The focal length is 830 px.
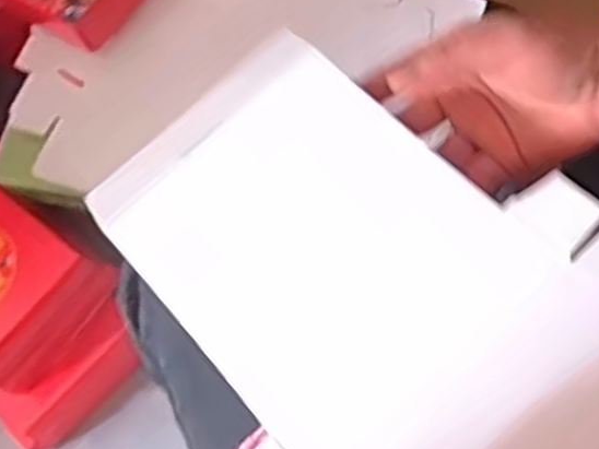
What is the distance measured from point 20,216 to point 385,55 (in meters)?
0.34

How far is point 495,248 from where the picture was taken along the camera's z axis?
33.7 cm

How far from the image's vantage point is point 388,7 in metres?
0.71

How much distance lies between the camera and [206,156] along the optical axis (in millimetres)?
404

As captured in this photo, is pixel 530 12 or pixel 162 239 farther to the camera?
pixel 530 12

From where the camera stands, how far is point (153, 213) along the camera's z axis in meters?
0.40

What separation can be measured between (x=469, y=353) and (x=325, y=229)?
3.57 inches

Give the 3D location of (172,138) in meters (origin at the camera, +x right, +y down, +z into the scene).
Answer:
(-0.057, -0.041, 0.409)

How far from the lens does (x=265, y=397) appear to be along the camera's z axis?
1.130 ft

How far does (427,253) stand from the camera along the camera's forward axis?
35.3 cm

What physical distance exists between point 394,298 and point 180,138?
0.13 metres

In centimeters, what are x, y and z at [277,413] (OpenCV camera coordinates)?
(-0.7, 7.3, 33.9)

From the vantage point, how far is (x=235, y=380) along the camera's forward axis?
1.155 ft

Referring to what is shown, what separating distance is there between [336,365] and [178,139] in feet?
0.45

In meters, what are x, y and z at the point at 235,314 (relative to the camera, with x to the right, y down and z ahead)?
(-0.025, 0.037, 0.369)

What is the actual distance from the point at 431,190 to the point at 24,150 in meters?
0.47

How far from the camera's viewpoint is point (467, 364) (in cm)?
32.0

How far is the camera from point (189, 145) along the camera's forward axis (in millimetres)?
407

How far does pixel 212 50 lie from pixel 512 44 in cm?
42.8
